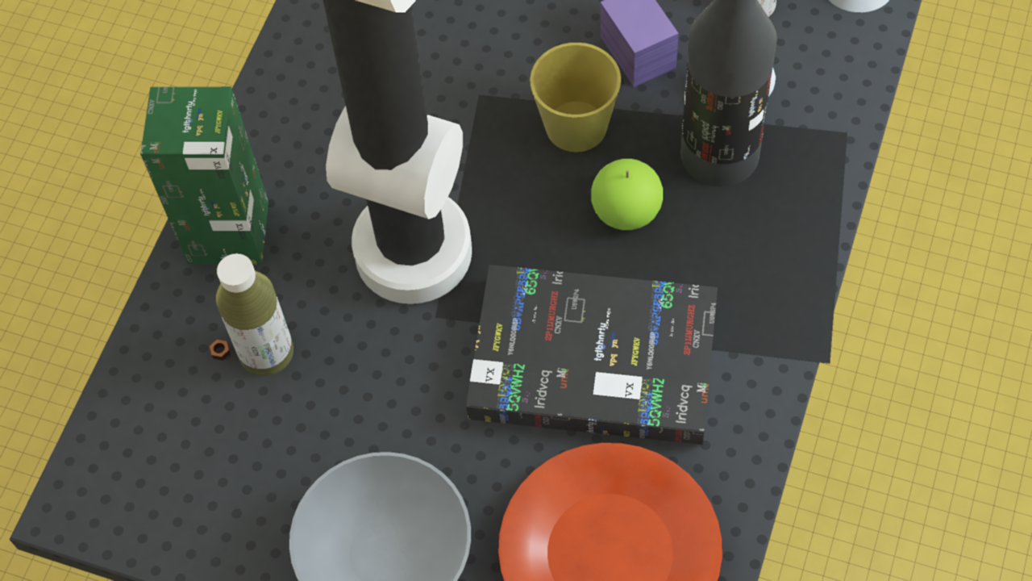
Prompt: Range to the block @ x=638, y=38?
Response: 1.67 m

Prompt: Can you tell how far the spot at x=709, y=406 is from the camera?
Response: 1.55 m

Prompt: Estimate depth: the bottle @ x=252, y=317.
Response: 1.48 m

